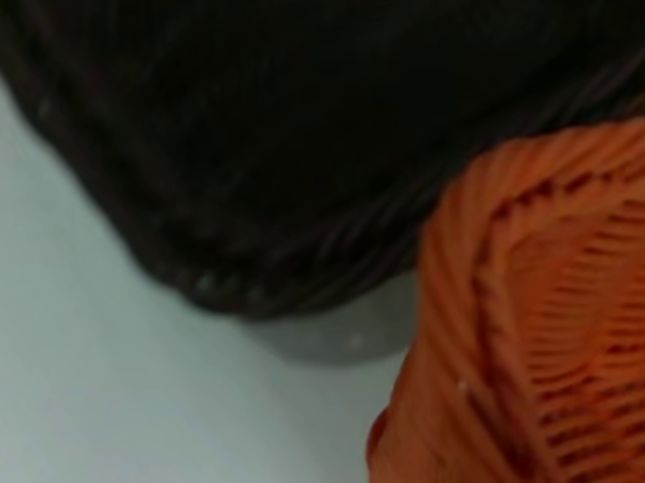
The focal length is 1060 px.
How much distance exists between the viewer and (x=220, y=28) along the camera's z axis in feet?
1.047

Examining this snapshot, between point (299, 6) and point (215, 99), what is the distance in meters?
0.041

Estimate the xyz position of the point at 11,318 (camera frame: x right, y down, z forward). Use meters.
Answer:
(-0.087, 0.022, 0.297)

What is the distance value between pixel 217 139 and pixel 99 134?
2.30 inches

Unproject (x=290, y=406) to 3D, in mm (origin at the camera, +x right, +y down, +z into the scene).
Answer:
(-9, 48, 305)

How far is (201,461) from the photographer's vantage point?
0.297m

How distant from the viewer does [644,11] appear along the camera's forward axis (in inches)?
12.90

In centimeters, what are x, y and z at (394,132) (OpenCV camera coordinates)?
(2.2, -3.3, 32.0)

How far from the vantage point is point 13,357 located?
295 mm

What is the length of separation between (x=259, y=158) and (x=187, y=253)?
2.68 inches

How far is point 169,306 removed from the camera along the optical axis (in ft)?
1.002

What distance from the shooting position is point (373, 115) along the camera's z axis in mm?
321

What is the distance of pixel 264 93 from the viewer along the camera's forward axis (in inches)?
12.45

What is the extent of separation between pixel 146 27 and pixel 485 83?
0.104 m

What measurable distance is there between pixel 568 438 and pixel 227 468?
98 millimetres

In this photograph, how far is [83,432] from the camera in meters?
0.293

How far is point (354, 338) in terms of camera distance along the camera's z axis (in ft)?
1.028

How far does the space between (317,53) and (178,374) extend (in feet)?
0.345
